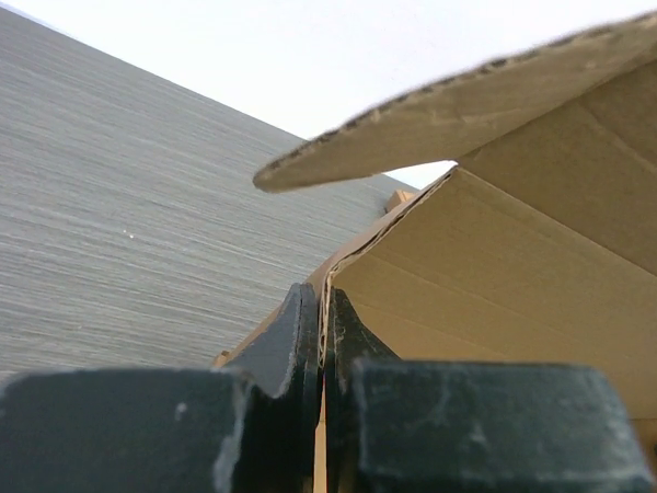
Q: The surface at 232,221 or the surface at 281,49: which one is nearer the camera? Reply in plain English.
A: Measured from the camera, the closer of the surface at 232,221 and the surface at 281,49 is the surface at 232,221.
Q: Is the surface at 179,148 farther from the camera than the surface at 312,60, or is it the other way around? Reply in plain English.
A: In this photo, of the surface at 179,148 and the surface at 312,60, the more distant one is the surface at 312,60.
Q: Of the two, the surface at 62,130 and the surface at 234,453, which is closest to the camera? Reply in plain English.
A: Weighing the surface at 62,130 against the surface at 234,453 for camera distance, the nearer is the surface at 234,453.
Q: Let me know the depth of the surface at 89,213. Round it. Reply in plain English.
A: In camera coordinates, the surface at 89,213 has a depth of 32 cm.
